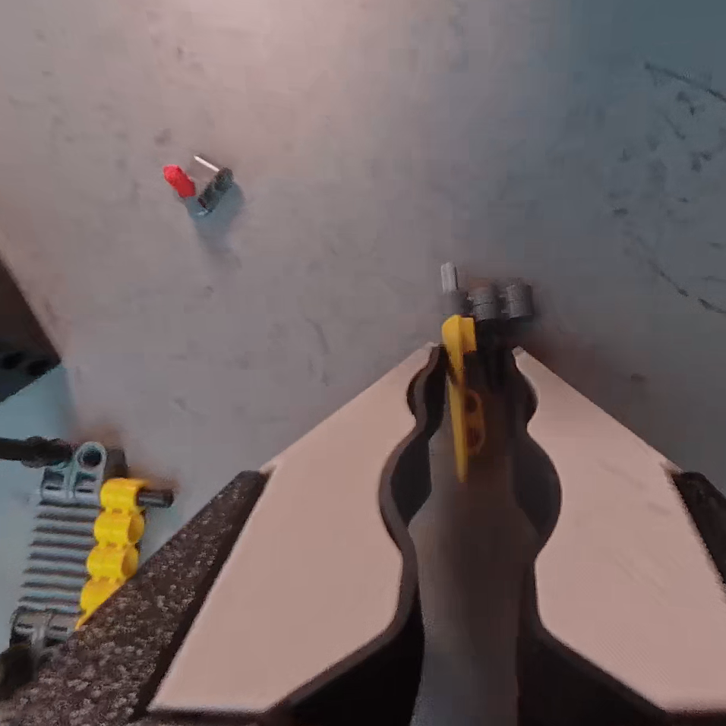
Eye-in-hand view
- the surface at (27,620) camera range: 158 mm.
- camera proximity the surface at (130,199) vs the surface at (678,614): The surface at (678,614).
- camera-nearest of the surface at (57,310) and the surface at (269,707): The surface at (269,707).
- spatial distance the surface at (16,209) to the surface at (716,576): 196 mm.
